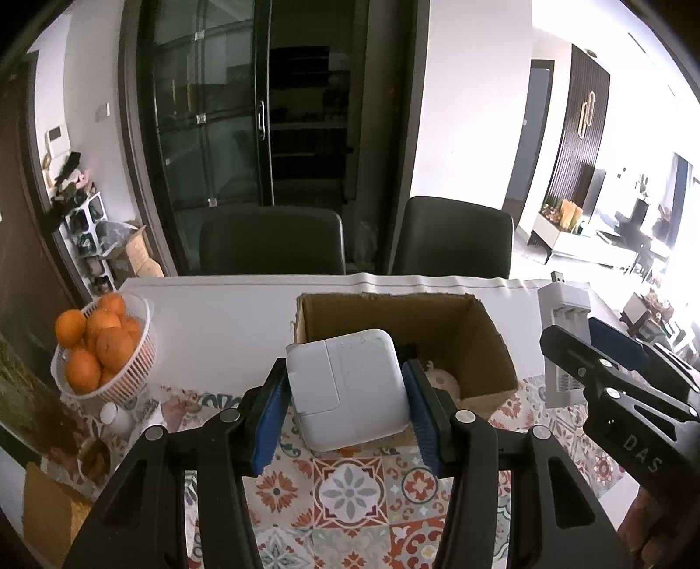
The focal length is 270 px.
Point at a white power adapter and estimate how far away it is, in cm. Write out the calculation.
Location: (350, 390)
Endpoints: (292, 402), (402, 377)
Size in the image = sqrt((402 - 292)^2 + (402 - 377)^2) = 113 px
Actual size: about 4.2 cm
Distance from the camera = focal length * actual size / size in the image = 270 * 4.2 / 113 = 10.0 cm
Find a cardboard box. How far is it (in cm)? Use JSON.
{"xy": [477, 324], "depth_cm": 32.8}
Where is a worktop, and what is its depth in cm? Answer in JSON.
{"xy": [219, 315], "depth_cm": 49.0}
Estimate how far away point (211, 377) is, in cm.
38.8
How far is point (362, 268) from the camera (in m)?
1.88
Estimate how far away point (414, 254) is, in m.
0.76
